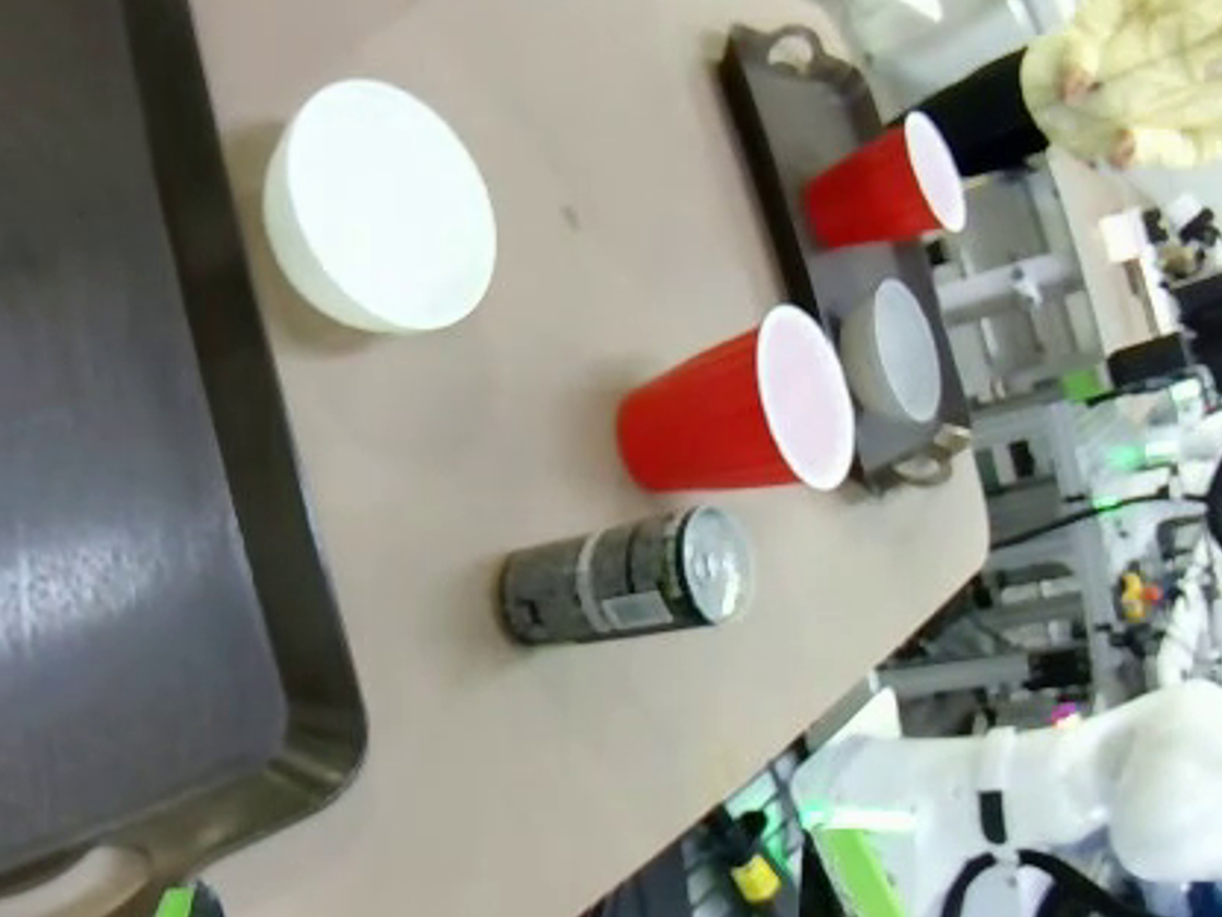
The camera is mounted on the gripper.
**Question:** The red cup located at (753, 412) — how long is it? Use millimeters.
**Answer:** Approximately 127 mm.

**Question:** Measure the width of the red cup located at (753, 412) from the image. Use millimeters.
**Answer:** Approximately 78 mm.

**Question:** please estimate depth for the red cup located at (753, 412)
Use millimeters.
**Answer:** Approximately 519 mm.

